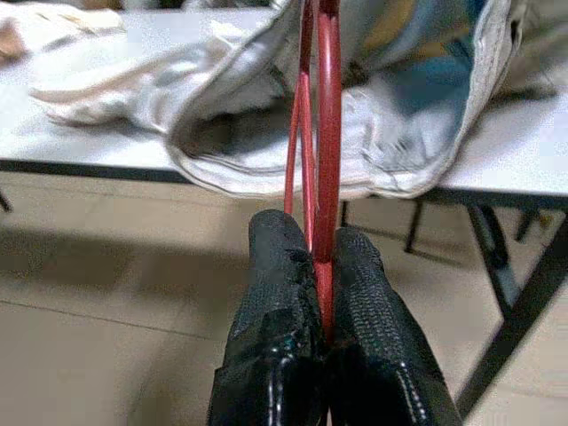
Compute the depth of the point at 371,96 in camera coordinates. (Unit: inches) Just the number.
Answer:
14.3
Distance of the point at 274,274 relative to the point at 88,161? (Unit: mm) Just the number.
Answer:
328
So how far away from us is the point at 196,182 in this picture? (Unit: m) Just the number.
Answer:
0.285
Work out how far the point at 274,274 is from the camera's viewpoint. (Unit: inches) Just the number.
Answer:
2.6
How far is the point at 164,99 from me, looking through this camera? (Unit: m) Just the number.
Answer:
0.358
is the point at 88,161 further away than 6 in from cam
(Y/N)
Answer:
Y
